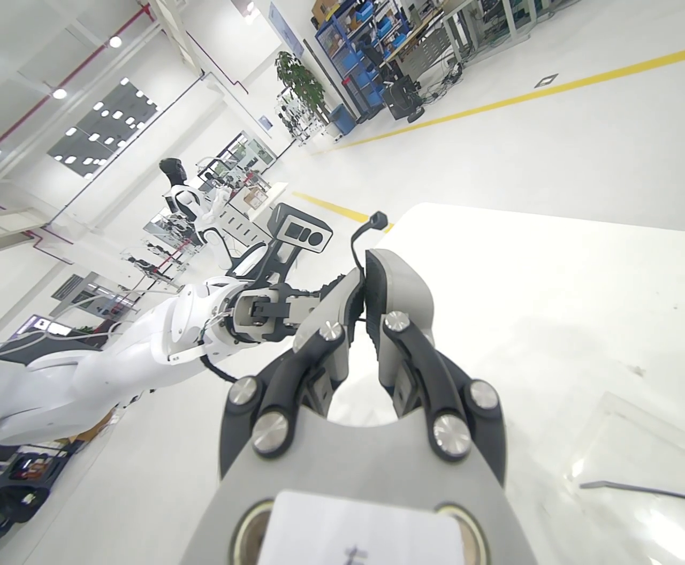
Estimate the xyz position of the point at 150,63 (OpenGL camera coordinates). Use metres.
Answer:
(-4.340, 4.094, -4.837)

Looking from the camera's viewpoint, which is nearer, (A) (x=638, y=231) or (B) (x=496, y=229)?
(A) (x=638, y=231)

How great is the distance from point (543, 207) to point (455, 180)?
2.410 ft

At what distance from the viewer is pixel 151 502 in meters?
1.761

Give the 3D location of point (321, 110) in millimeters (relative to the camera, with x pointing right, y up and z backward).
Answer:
(-875, 3218, -4960)

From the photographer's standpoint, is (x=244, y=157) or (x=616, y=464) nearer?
(x=616, y=464)

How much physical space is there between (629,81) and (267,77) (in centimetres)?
629.1

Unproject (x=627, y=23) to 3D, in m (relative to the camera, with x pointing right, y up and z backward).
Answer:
(1.909, 1.738, -1.685)

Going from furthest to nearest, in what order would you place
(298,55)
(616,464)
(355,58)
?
(298,55) → (355,58) → (616,464)

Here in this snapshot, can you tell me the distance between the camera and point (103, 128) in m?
4.717

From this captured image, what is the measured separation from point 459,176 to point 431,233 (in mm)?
1553

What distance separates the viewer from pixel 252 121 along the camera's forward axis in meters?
5.671

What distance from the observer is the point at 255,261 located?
106.41 inches

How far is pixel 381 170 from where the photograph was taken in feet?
9.407

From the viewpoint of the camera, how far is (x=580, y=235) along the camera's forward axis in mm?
355

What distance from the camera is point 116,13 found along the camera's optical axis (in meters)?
4.202

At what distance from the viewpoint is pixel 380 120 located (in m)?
4.152

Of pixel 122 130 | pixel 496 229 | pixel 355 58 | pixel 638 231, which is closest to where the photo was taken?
pixel 638 231

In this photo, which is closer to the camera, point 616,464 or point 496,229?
point 616,464

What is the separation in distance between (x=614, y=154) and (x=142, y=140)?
23.689 ft

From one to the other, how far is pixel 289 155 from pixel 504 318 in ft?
21.731

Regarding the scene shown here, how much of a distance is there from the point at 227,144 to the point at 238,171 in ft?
2.445

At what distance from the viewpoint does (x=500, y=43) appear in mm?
2852
